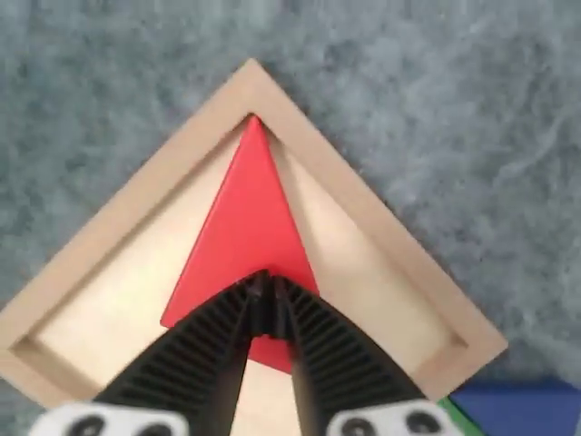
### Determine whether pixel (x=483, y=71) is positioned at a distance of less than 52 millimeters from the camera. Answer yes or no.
No

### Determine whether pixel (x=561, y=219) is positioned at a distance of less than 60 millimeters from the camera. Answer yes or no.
No

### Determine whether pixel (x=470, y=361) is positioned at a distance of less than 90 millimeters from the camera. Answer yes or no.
No

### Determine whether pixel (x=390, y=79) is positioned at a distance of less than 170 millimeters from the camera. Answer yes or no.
Yes

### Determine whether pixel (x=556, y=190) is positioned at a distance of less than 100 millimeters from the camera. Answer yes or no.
No

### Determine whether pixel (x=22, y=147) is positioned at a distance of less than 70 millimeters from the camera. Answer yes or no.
No

